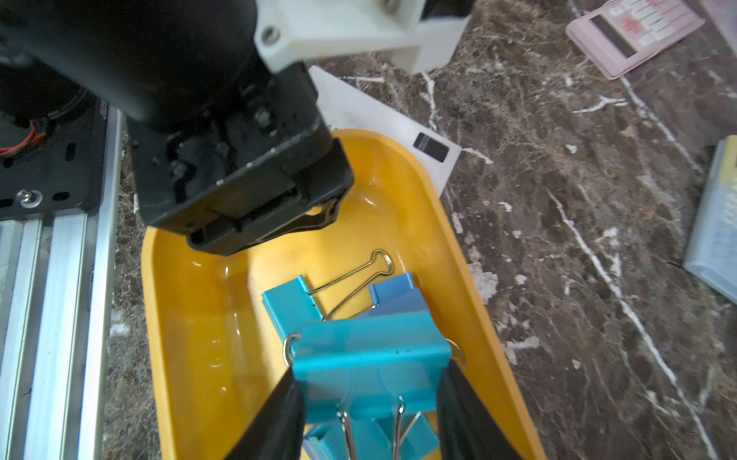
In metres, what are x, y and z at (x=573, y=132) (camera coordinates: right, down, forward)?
(0.216, -0.095, 0.268)

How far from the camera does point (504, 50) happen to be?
290 mm

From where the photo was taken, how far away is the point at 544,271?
0.732 ft

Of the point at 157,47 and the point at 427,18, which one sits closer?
the point at 157,47

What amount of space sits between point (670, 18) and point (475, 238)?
376 millimetres

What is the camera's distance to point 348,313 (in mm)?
195

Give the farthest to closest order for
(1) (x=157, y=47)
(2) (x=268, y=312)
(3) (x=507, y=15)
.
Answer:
(3) (x=507, y=15), (2) (x=268, y=312), (1) (x=157, y=47)

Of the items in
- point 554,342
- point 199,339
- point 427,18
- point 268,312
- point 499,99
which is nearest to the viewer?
point 427,18

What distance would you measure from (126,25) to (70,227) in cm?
23.2

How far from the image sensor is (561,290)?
22.0 cm

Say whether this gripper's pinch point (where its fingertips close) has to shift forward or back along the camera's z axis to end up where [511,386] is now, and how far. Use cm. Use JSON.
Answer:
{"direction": "forward", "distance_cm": 3.8}

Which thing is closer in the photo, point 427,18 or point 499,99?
point 427,18

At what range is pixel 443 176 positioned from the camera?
207mm

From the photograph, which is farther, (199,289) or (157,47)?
(199,289)

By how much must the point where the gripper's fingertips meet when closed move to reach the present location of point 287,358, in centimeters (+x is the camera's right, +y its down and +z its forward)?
(-5.4, 3.1, 8.3)

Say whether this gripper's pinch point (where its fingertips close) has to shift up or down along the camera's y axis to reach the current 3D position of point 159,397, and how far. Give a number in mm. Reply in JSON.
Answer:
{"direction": "down", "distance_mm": 21}

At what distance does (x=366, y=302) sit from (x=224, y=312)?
4.01 inches

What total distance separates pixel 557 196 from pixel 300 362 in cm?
27.0

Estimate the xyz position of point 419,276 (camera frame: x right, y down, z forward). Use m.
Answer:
(0.041, 0.033, 0.198)

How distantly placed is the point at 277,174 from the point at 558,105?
0.32 meters

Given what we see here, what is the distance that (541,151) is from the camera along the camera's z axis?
257mm

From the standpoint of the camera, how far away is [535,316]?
8.33 inches

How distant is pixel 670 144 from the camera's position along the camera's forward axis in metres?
0.28

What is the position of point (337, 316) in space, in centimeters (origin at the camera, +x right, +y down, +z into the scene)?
(-2.1, 6.0, 19.4)

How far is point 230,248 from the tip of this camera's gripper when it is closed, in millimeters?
68

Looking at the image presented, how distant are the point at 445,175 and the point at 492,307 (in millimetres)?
107

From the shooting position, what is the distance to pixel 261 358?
7.17 inches
